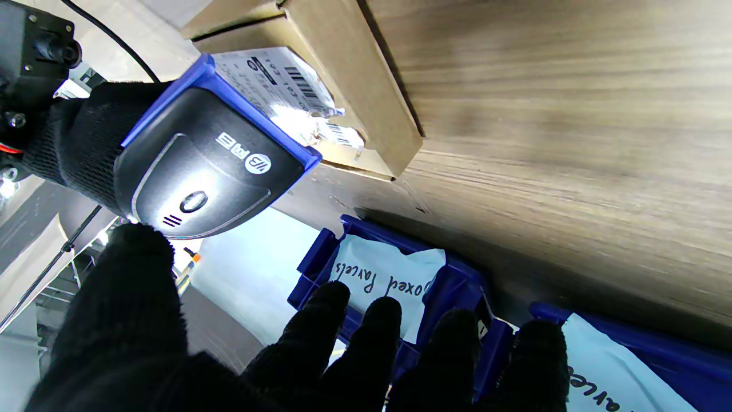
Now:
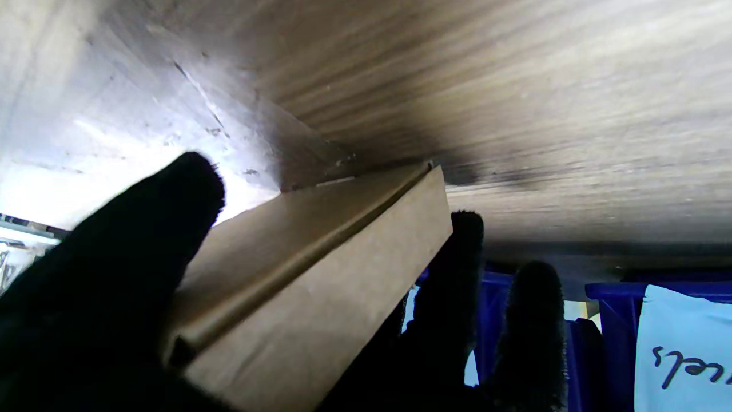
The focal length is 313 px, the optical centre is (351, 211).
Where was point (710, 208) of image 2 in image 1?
[616, 252]
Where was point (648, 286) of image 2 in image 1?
[572, 314]
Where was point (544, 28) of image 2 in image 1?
[513, 84]
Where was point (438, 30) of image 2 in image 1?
[460, 64]
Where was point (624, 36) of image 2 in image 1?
[552, 104]
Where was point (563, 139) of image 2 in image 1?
[521, 158]
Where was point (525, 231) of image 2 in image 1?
[495, 233]
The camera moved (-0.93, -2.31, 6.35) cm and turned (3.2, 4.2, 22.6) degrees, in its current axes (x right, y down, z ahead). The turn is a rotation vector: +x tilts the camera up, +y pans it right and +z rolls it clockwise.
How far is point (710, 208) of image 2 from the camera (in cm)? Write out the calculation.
Match in image 1: (616, 252)
Lens distortion: too large to triangulate
Depth ≈ 12.7 cm
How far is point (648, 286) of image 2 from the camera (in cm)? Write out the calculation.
Match in image 1: (572, 314)
Lens distortion: small
Corrected for the turn = (572, 314) rotated by (-3.2, -4.2, -22.6) degrees = (567, 242)
Parallax in x = 567 - 648 = -81 px
Pixels from centre = 567 - 351 = 216 px
Depth = (focal length * move right - pixels from centre * move ahead) / parallax = (313 * (-0.93) - 216 * 6.35) / (-81) = (-291.09 - 1371.6) / (-81) = -1662.69 / (-81) = 20.5 cm
